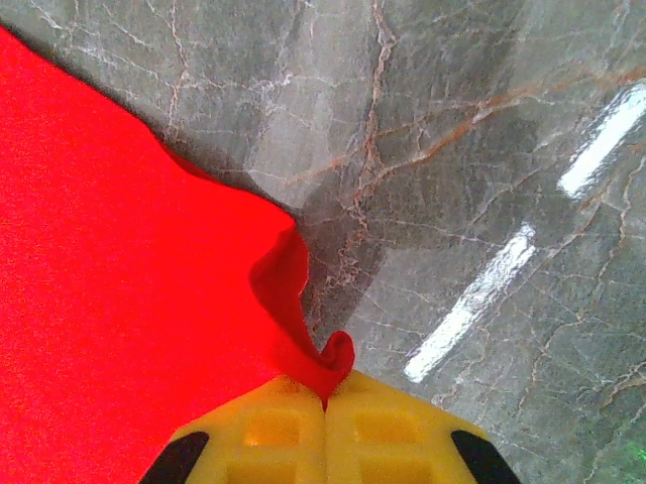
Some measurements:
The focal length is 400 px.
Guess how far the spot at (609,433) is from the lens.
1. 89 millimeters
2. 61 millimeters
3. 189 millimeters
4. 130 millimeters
4
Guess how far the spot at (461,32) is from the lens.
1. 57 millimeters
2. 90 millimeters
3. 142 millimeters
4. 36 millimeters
2
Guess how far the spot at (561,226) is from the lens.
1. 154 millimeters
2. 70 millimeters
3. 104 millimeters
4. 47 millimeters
3
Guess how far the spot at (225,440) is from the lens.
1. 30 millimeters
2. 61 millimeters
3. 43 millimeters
2
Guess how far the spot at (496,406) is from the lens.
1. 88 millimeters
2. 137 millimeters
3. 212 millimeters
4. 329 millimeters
2
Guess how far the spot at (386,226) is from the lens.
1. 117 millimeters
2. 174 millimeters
1
